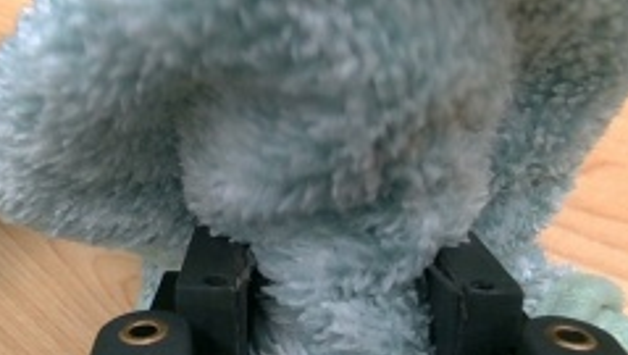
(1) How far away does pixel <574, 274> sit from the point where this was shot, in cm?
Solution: 14.4 cm.
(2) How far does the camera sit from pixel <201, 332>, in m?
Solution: 0.075 m.
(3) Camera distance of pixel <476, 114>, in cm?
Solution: 8.4 cm.
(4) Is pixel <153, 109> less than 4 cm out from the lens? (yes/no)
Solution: No.
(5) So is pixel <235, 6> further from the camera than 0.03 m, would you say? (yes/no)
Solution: Yes.
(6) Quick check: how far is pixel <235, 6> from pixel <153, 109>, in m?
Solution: 0.022 m.
